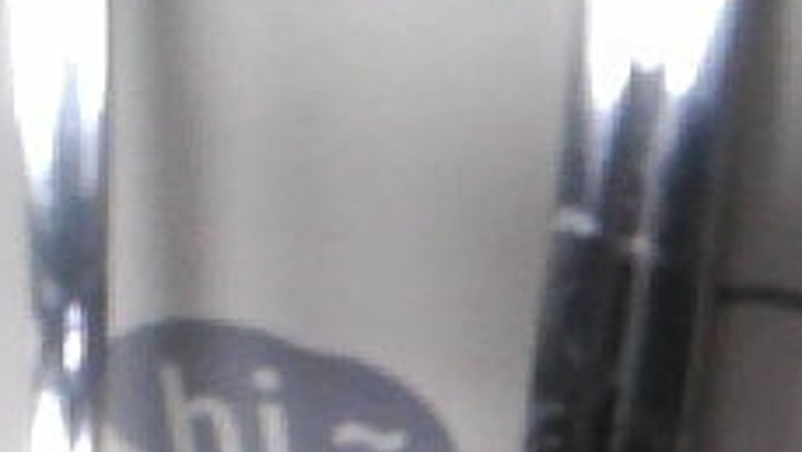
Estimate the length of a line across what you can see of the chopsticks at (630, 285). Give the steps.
True size ≈ 1.2 cm
Edge pixels: (546, 274), (706, 296)
Size in the image = sqrt((706 - 546)^2 + (296 - 274)^2) = 162 px
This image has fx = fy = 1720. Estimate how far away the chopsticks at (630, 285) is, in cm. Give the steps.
Distance from the camera = focal length * true size / size in the image = 1720 * 1.2 / 162 = 12.7 cm
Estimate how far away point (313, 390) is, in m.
0.137
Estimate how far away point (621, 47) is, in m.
0.116
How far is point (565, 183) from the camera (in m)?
0.122
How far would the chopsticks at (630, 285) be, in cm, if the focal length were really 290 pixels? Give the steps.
Distance from the camera = focal length * true size / size in the image = 290 * 1.2 / 162 = 2.1 cm
